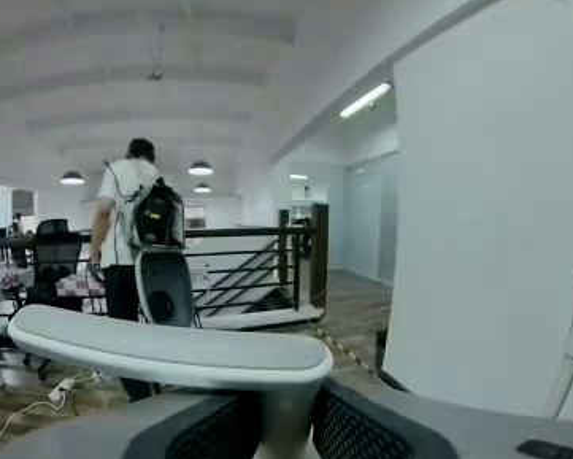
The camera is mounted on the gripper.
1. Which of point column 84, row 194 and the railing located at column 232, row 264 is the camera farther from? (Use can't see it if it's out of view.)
point column 84, row 194
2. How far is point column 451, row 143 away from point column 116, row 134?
5.84 m
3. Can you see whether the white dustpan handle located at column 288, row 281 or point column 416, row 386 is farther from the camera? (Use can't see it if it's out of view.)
can't see it
